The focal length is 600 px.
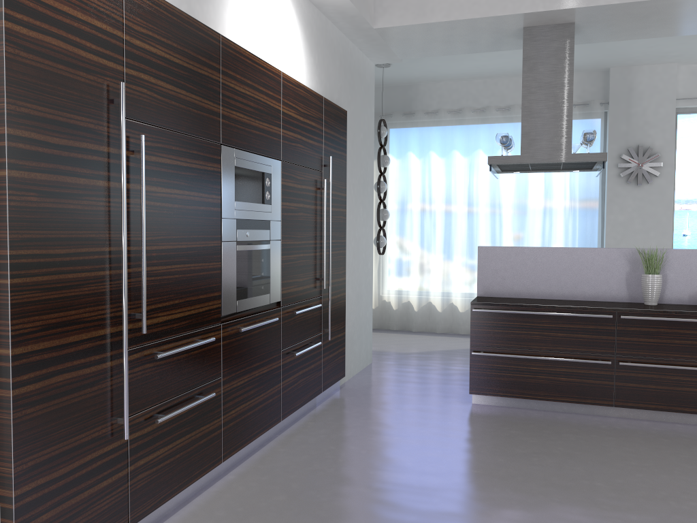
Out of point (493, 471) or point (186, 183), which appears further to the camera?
point (493, 471)

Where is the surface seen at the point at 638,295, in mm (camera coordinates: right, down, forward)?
(2391, 277, 4971)

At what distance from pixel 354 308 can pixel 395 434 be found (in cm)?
188

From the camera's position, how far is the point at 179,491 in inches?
119

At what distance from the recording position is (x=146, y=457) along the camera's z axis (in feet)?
9.11

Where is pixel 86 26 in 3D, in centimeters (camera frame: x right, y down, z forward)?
(-102, -92, 236)

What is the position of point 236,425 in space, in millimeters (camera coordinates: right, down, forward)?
(-664, 975, 3581)

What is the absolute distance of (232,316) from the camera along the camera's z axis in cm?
355

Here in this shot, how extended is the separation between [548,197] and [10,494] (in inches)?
283

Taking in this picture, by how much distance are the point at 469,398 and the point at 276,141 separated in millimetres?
2755

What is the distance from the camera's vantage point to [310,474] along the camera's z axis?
3526 millimetres

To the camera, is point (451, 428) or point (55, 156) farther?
point (451, 428)

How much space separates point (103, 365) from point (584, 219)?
677 centimetres

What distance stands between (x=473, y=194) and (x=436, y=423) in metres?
4.46

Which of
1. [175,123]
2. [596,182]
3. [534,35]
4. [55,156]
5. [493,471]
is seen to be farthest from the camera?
[596,182]

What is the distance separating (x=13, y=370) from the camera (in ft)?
6.79

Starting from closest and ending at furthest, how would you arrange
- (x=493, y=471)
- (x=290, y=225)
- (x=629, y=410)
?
(x=493, y=471) → (x=290, y=225) → (x=629, y=410)

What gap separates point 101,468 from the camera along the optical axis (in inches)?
98.2

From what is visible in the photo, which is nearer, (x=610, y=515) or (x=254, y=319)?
(x=610, y=515)

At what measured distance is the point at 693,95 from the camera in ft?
24.4

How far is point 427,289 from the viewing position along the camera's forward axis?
8526 mm

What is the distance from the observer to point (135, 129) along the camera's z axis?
8.68 feet

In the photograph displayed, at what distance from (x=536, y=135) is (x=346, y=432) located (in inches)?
117
